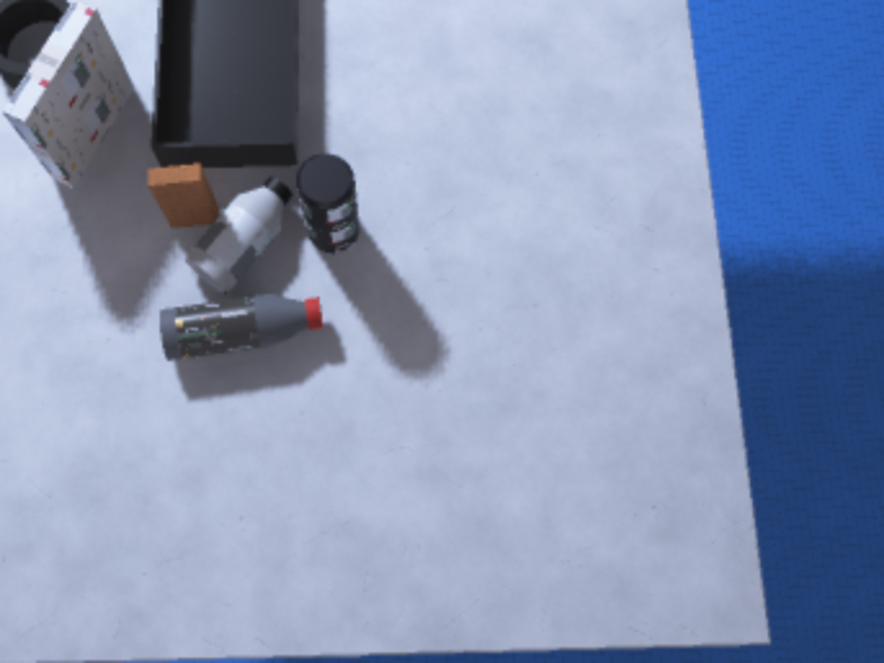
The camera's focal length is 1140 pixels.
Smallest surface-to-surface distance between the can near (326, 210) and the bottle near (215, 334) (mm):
52 millimeters
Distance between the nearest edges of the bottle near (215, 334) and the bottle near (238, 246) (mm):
8 millimeters
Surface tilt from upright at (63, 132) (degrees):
0 degrees
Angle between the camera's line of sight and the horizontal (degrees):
75 degrees
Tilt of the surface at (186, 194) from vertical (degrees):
1 degree
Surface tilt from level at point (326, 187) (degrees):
1 degree
